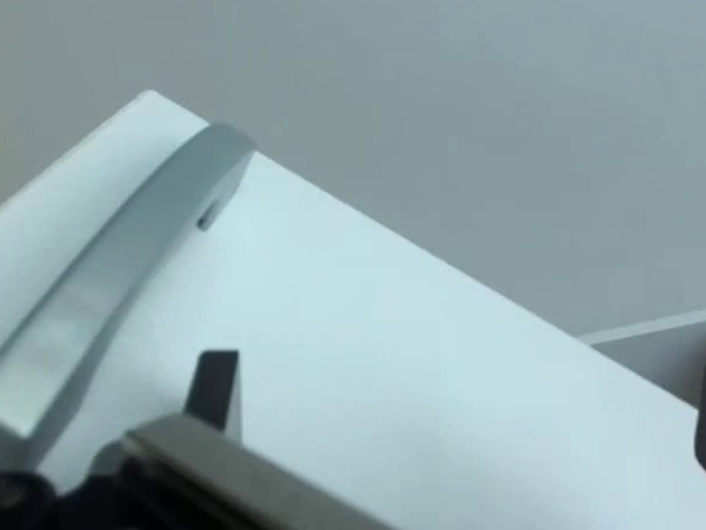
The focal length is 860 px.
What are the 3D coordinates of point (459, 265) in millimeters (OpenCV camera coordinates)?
(59, 0, 488)

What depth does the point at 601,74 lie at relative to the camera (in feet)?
1.393

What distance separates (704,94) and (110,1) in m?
0.301

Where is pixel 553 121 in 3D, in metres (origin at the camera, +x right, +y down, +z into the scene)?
(0.101, -0.072, 0.440)

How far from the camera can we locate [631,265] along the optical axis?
0.470 m

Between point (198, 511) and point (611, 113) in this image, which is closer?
point (198, 511)

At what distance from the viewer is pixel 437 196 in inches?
18.52

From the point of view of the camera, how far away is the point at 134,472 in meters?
0.109

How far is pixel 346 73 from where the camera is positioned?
1.461ft

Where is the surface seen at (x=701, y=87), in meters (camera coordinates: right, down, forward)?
(0.166, -0.084, 0.420)

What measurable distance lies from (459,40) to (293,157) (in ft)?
0.359

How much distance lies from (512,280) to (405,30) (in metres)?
0.152

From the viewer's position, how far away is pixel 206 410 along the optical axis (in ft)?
0.431

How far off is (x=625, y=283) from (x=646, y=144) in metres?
0.079

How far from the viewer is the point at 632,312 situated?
0.483m

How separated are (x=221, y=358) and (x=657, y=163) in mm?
348

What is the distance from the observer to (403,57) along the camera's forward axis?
436 mm

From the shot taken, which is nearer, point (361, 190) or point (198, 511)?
point (198, 511)

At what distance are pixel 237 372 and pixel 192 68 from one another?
13.70 inches

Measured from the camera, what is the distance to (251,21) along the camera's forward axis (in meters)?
0.439
